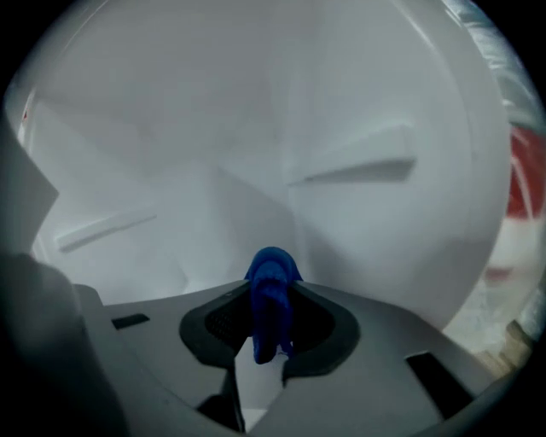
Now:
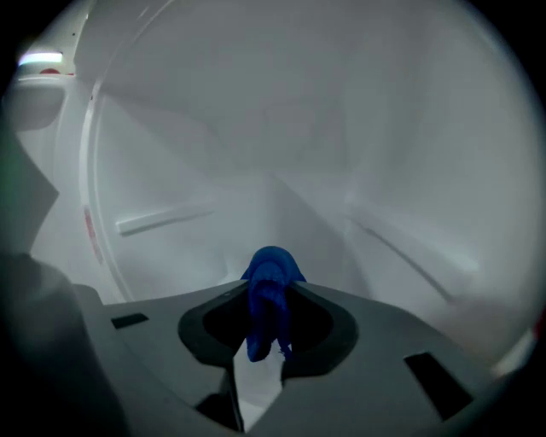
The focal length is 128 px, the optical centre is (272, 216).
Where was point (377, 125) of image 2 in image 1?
[301, 103]
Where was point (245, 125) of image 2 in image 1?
[176, 128]
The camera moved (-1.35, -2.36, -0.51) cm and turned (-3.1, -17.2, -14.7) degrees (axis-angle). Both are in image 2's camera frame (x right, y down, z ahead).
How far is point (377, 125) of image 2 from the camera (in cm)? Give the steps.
In image 1: (301, 103)
Lens distortion: too large to triangulate
Estimated depth ~ 10.0 cm
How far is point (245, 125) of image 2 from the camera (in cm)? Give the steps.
In image 1: (176, 128)
Lens distortion: too large to triangulate
Estimated depth ~ 15.3 cm
